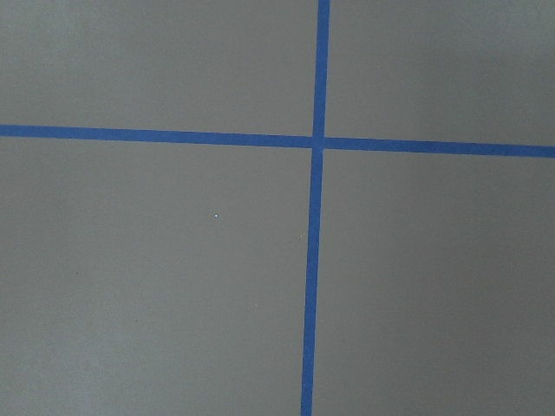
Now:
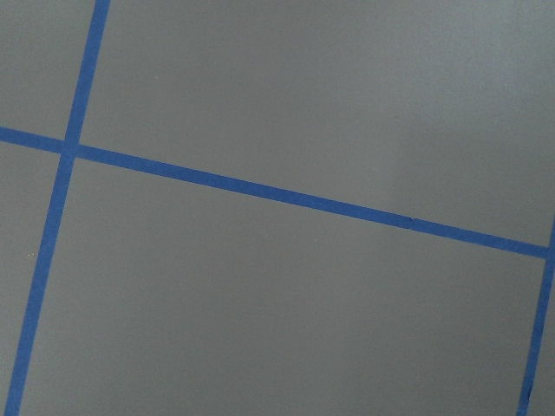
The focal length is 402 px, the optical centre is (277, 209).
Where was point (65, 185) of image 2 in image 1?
[320, 174]
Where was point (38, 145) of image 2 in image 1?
[293, 144]
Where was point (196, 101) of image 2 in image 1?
[416, 80]
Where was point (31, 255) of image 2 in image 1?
[303, 235]
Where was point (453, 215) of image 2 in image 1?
out of view
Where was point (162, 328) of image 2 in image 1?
[418, 281]
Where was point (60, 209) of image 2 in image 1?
[319, 194]
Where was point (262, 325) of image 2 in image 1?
[504, 267]
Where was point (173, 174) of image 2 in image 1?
[407, 147]
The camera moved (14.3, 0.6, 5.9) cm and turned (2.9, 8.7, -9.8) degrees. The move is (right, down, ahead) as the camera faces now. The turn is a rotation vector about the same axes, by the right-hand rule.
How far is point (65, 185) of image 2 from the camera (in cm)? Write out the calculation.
Same point in image 1: (320, 174)
Lens distortion: small
With the camera's turn undone = (320, 174) rotated by (-2.9, -8.7, 9.8) degrees = (263, 197)
Parallax in x = 263 − 65 = 198 px
Pixels from centre = 263 − 277 = -14 px
Depth = (focal length × move right − pixels from centre × move ahead) ÷ parallax = (402 × 14.3 − (-14) × 5.9) ÷ 198 = (5748.6 − (-82.6)) ÷ 198 = 5831.2 ÷ 198 = 29.5 cm
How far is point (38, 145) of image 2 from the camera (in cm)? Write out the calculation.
Same point in image 1: (293, 144)
Lens distortion: small
With the camera's turn undone = (293, 144) rotated by (-2.9, -8.7, 9.8) degrees = (241, 163)
Parallax in x = 241 − 38 = 203 px
Pixels from centre = 241 − 277 = -36 px
Depth = (focal length × move right − pixels from centre × move ahead) ÷ parallax = (402 × 14.3 − (-36) × 5.9) ÷ 203 = (5748.6 − (-212.4)) ÷ 203 = 5961 ÷ 203 = 29.4 cm
